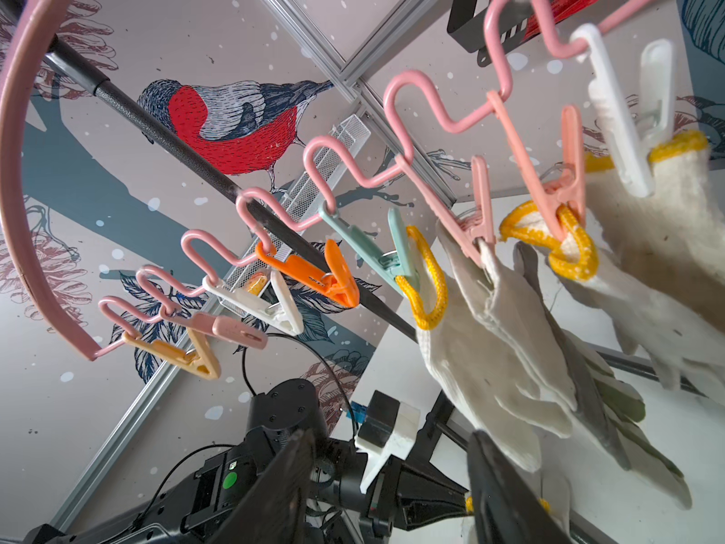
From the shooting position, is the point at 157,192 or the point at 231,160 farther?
the point at 231,160

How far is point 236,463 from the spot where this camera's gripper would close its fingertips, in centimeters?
31.3

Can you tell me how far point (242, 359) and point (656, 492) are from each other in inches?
26.79

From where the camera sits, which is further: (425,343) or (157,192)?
(157,192)

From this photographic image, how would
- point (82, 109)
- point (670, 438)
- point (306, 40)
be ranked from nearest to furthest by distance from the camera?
point (670, 438), point (82, 109), point (306, 40)

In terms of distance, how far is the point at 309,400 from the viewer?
0.32 metres

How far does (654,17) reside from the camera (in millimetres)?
361

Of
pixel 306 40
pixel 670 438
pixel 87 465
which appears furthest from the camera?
pixel 306 40

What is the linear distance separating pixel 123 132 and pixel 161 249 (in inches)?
7.87

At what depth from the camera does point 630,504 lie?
0.30m

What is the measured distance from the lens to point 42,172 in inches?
21.23

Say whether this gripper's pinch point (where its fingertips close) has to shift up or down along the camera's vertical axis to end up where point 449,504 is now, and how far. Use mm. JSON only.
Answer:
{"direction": "down", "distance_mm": 157}

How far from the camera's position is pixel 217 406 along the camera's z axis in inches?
26.94

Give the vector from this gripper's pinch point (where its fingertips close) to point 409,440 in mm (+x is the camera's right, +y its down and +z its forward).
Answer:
(32, 80, 157)

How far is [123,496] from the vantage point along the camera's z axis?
2.047ft

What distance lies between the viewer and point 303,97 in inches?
27.86

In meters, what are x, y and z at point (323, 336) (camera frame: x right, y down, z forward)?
(-0.093, 0.152, 0.784)

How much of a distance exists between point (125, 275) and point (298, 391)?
46.6 centimetres

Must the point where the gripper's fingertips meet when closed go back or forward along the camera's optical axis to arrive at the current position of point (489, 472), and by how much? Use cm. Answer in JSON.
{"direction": "back", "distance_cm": 1.9}

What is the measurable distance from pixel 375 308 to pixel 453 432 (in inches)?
9.43

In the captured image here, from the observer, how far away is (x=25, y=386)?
1.812 ft

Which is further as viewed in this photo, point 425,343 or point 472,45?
point 472,45

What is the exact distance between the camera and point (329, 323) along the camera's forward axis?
30.98 inches

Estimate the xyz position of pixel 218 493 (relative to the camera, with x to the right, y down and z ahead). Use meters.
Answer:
(-0.148, 0.215, 0.333)

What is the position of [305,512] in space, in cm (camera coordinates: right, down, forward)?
(-1.7, 6.8, 9.5)

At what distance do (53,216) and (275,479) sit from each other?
69.3 centimetres

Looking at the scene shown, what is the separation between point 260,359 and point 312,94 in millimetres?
582
